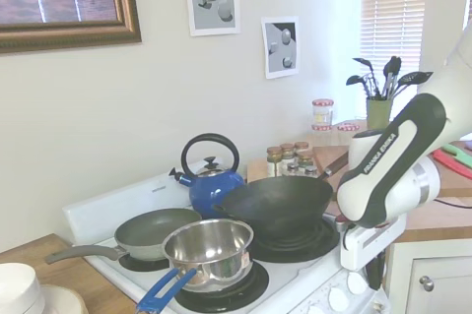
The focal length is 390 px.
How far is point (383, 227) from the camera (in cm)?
76.0
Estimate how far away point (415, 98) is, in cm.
50.1
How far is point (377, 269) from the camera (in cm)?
81.2
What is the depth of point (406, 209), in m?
0.63
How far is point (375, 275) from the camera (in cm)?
81.2
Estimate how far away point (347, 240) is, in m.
0.73
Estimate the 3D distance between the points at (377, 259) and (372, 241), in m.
0.06
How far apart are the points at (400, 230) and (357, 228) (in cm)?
14.9
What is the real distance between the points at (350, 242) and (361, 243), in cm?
2.5
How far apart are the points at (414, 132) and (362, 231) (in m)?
0.28
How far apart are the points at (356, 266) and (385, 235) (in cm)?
10.8
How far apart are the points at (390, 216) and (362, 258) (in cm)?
16.0
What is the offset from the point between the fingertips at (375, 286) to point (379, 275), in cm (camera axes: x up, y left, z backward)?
3.0, -0.1, 2.1
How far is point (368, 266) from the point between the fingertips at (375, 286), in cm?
6.4
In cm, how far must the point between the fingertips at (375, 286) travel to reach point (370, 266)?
6.5
